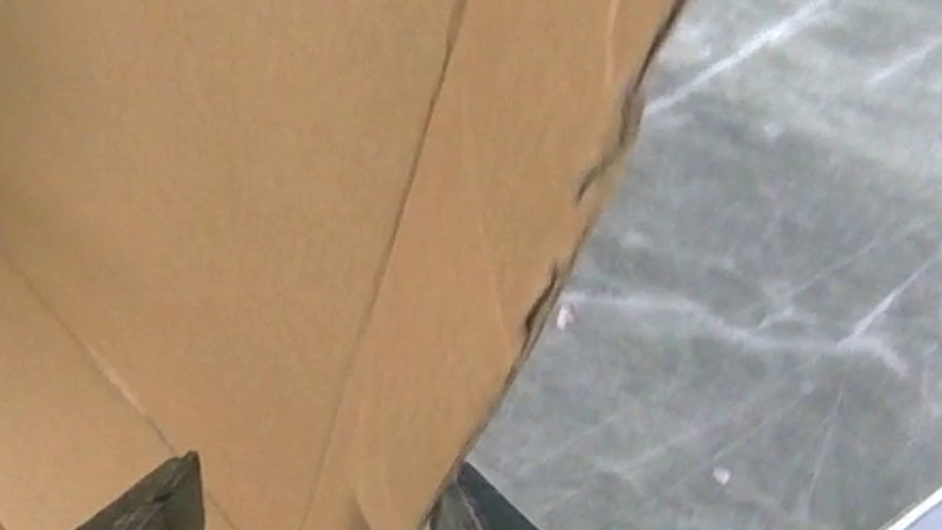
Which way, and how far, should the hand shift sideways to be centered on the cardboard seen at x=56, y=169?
Left by 84 mm
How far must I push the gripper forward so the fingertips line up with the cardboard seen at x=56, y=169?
142 mm
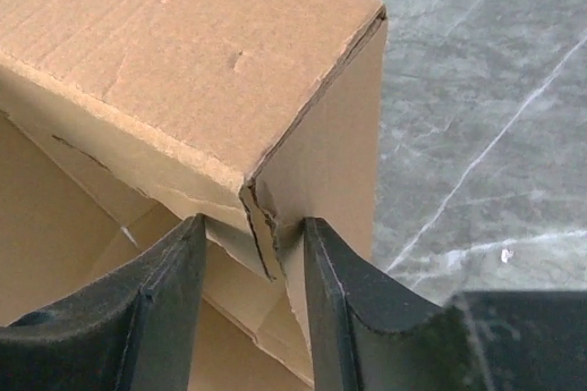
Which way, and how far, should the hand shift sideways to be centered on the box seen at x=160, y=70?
Left by 24 mm
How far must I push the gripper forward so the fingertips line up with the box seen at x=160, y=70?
20 mm
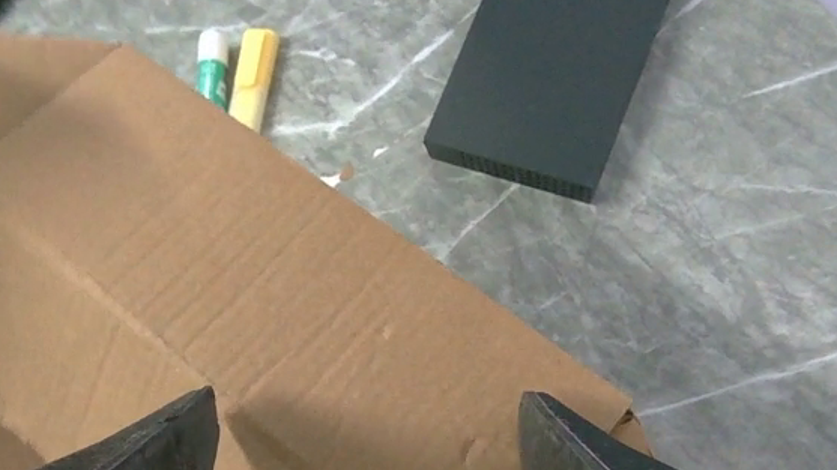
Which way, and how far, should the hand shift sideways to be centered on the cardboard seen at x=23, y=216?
Left by 94 mm
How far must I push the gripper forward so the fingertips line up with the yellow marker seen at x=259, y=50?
330 mm
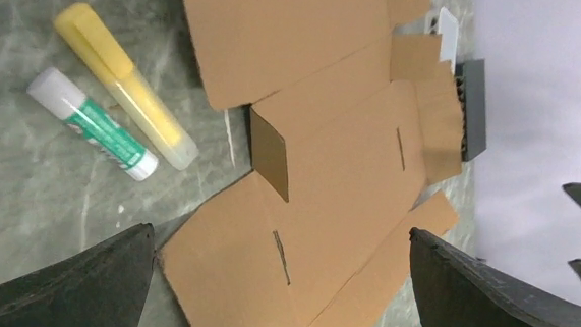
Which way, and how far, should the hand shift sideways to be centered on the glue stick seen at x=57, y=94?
Left by 123 mm
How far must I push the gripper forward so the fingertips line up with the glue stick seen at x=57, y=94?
101 mm
